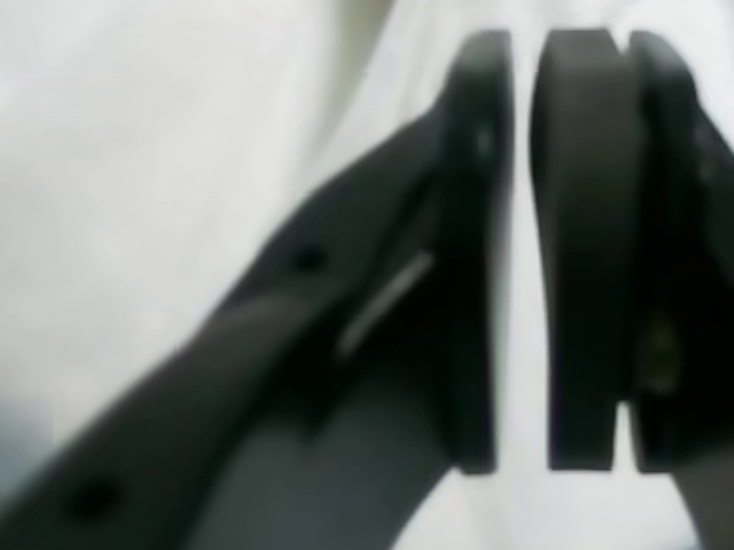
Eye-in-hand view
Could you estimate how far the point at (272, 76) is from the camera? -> 179 millimetres.
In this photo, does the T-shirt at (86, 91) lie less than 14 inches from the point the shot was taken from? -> Yes.
